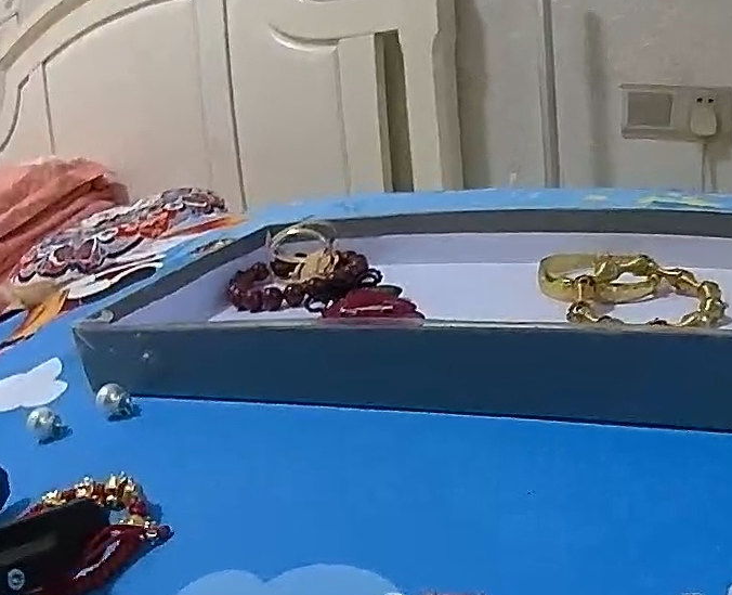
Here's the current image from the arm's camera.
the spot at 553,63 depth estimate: 38.7 in
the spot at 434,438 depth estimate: 7.9 in
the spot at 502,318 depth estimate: 11.1 in
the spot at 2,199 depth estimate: 48.0 in
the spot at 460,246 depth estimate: 14.6 in
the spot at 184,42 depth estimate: 49.8 in
